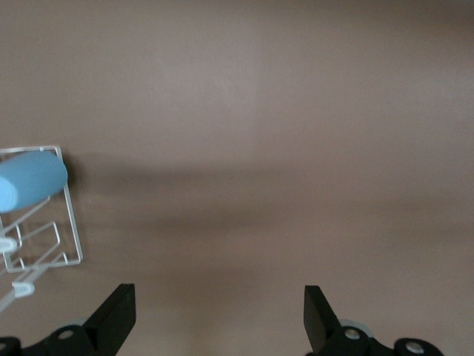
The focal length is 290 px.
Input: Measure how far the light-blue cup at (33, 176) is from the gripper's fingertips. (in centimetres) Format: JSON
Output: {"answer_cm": 39.9}
